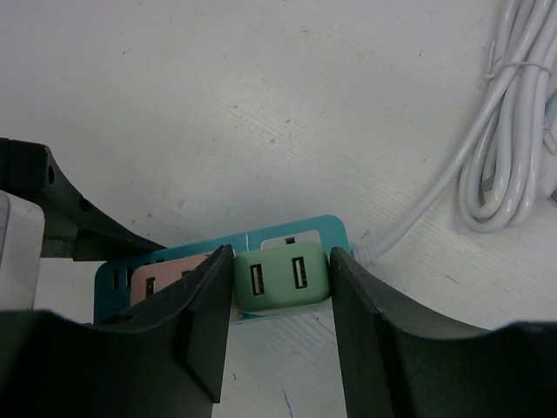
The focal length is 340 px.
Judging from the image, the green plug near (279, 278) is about 3.8 cm long.
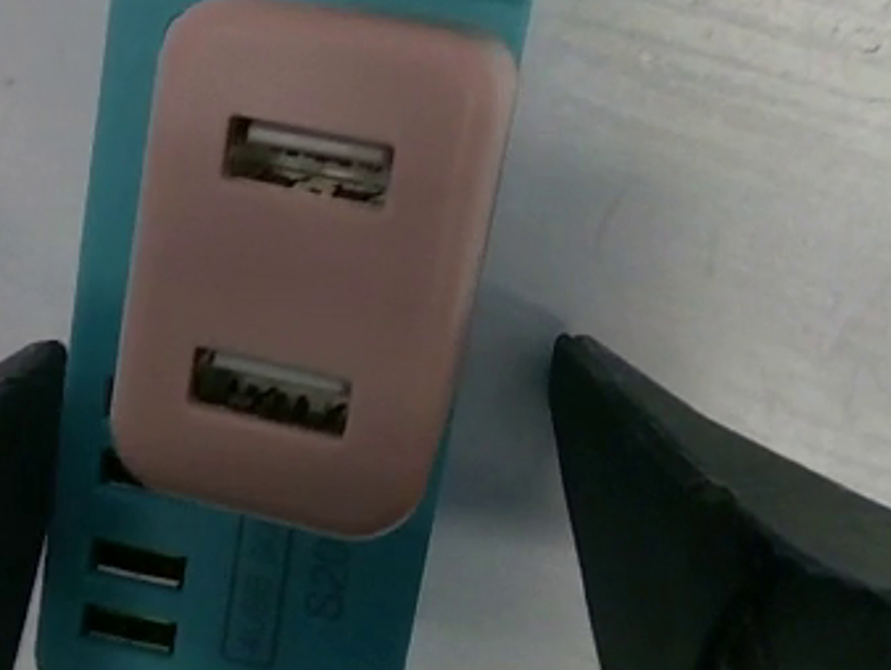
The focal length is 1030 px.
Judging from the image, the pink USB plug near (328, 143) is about 3.9 cm long.
